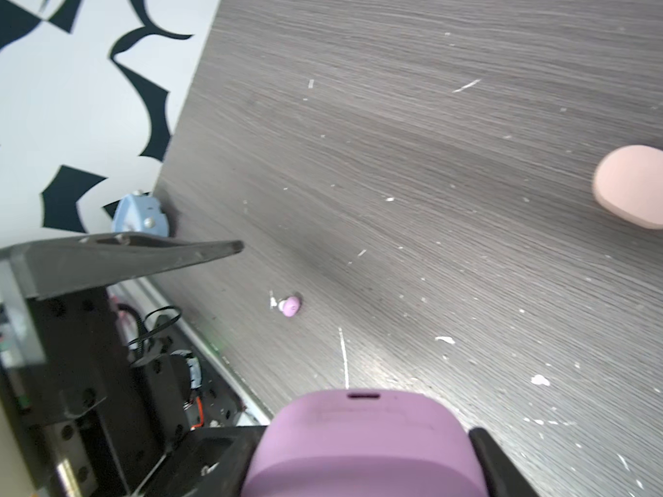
Q: If I'm looking through this camera, how far away is point [187, 66] in centimeters? Just the number.
A: 59.7
Q: Is a closed peach charging case in the frame?
A: yes
Q: Tell me the distance between point [439, 232] and point [581, 165]. Measure in centimeters. Just the number.
A: 11.7
